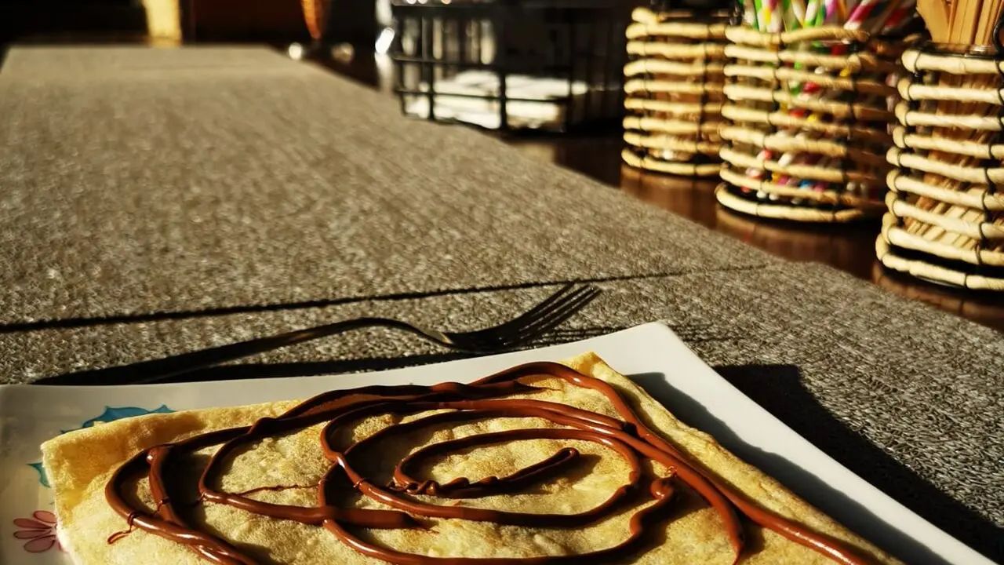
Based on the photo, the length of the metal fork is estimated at 19.3 centimetres.
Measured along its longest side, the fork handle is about 12.6 centimetres.
